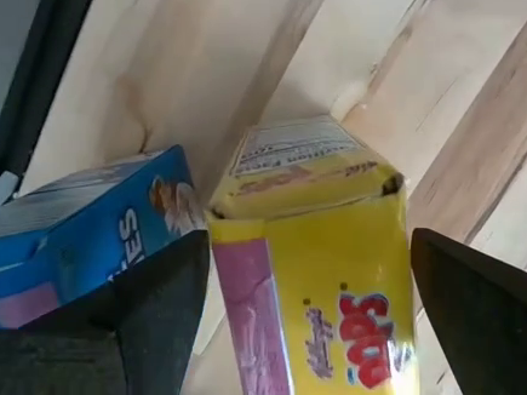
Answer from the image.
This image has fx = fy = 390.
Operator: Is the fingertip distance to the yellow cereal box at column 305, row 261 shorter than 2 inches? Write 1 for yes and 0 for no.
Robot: 1
